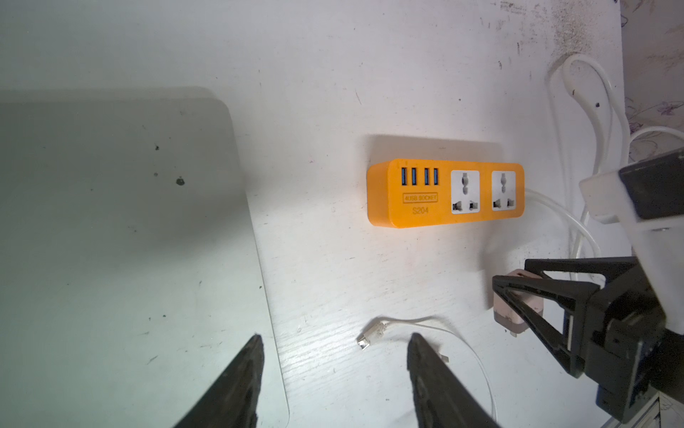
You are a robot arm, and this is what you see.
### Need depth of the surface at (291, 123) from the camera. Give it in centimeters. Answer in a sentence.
The surface at (291, 123) is at a depth of 17.8 centimeters.

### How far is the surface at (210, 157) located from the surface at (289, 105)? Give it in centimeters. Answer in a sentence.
The real-world distance between the surface at (210, 157) and the surface at (289, 105) is approximately 6.7 centimeters.

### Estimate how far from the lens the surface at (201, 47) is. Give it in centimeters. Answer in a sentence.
Relative to the camera, the surface at (201, 47) sits at a depth of 15.6 centimeters.

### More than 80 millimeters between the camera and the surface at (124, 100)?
yep

